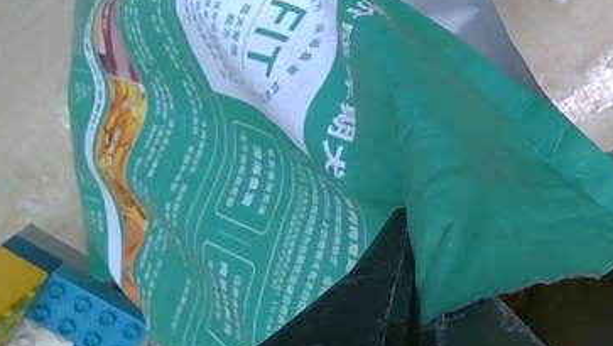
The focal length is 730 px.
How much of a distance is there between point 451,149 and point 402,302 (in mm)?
49

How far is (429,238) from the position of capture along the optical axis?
0.389ft

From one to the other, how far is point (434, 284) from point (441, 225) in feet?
0.067

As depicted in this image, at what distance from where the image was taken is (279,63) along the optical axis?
0.599 ft

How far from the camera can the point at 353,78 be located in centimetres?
16.7

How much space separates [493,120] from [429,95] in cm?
1.5

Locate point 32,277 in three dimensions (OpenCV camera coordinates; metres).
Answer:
(-0.148, 0.057, 0.454)

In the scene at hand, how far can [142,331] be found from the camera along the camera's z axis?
1.533 feet

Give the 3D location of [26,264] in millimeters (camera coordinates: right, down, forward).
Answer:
(-154, 50, 461)

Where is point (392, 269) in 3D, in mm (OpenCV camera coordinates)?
(13, 14, 110)

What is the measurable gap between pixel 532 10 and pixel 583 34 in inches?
1.51

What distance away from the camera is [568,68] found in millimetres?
455

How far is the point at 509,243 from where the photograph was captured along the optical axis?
120 mm

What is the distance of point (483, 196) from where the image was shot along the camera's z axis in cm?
12.9

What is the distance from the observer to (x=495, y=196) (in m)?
0.131

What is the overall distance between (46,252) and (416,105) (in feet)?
1.240

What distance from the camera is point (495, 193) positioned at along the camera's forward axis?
13.2 centimetres
